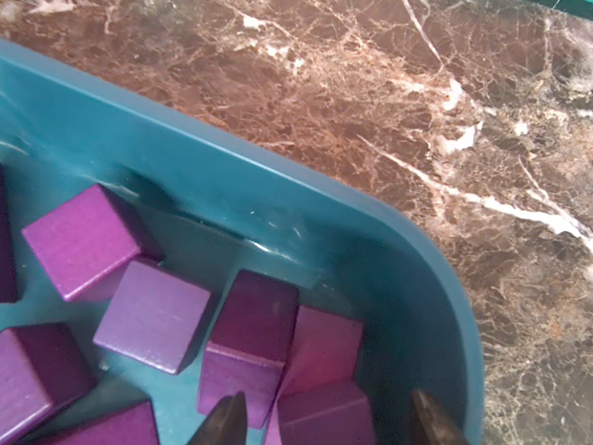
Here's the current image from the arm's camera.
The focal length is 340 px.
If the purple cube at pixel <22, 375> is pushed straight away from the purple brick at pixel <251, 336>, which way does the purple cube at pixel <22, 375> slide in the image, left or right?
left
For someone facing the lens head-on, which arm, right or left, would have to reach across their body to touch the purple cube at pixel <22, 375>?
left
